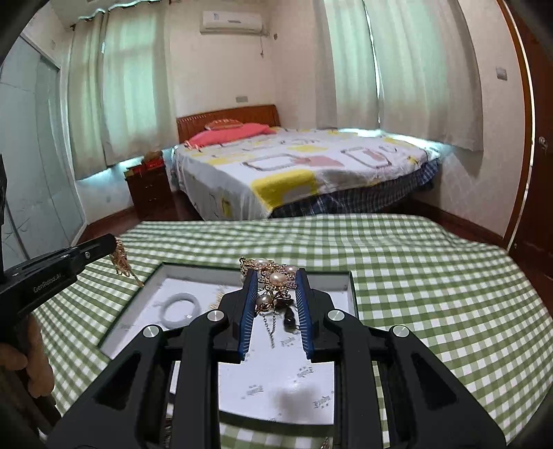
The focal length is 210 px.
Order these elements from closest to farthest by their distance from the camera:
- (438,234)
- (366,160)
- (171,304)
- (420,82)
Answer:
1. (171,304)
2. (438,234)
3. (366,160)
4. (420,82)

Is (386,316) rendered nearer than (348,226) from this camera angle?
Yes

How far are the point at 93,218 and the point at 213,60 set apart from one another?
2.443m

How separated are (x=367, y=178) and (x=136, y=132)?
7.611ft

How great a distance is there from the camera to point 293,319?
0.253 metres

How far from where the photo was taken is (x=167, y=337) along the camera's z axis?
0.066 m

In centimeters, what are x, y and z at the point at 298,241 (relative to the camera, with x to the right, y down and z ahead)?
(4.4, 3.7, 41.9)

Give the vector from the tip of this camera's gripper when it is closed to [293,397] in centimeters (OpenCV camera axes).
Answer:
(1.6, 14.5, 3.8)

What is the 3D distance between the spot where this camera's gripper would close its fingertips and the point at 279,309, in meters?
0.173

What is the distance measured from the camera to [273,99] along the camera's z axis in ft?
8.660

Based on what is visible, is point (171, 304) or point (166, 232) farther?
point (166, 232)

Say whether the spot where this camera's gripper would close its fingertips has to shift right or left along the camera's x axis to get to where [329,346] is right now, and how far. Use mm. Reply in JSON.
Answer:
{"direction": "right", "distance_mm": 18}

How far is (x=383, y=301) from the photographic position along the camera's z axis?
267mm

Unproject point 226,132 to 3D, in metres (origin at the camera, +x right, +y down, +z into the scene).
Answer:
(-0.514, -0.938, 2.018)

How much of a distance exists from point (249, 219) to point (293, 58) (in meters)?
2.443

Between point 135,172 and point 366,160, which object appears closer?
point 366,160

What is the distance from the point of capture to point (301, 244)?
405 millimetres

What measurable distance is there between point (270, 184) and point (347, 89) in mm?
1556

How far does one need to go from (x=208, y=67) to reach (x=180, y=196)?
5.478 ft

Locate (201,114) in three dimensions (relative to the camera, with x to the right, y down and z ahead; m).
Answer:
(-0.890, -1.287, 2.183)

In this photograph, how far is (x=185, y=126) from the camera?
2.122 meters

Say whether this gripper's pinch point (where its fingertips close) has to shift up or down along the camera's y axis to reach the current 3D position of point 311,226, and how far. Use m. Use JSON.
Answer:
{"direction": "up", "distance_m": 0.029}

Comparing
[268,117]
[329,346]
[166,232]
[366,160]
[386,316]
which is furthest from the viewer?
[268,117]

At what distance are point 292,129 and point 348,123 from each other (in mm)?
932

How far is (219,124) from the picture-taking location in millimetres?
2063

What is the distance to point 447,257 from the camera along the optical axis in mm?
315

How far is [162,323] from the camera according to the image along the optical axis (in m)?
0.261
